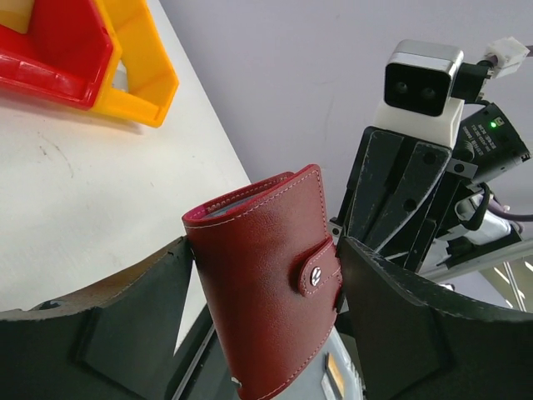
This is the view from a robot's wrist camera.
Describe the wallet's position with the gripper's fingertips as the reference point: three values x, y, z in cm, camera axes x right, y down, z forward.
(-0.1, -0.1, -0.8)
